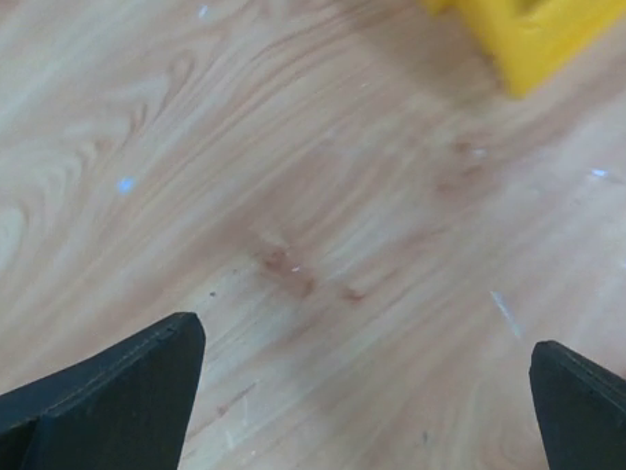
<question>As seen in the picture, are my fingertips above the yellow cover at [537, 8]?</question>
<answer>no</answer>
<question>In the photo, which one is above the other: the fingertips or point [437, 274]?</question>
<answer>point [437, 274]</answer>
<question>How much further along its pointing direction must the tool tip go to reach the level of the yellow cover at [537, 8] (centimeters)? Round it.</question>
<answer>12</answer>
